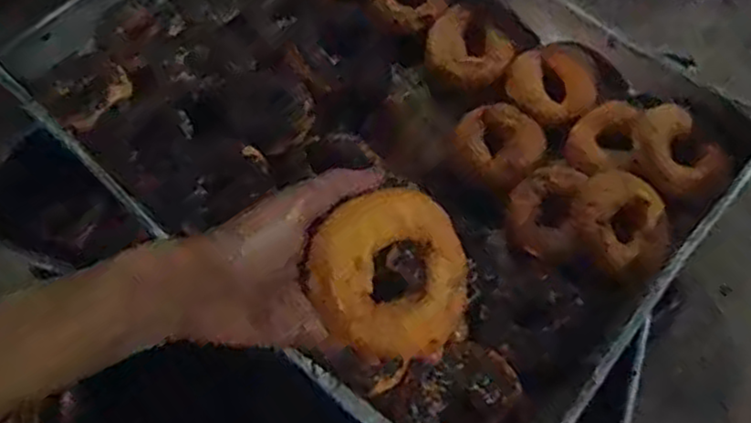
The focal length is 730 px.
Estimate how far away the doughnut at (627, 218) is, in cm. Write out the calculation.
Edge pixels: (619, 169), (620, 280)
Actual size ~ 9.2 cm
Size in the image = sqrt((620 - 619)**2 + (280 - 169)**2) = 111 px
Distance from the camera = focal length * actual size / size in the image = 730 * 9.2 / 111 = 60.5 cm
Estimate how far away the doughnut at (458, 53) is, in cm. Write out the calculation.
Edge pixels: (429, 27), (500, 77)
Actual size ~ 8.7 cm
Size in the image = sqrt((500 - 429)**2 + (77 - 27)**2) = 87 px
Distance from the camera = focal length * actual size / size in the image = 730 * 8.7 / 87 = 73.0 cm
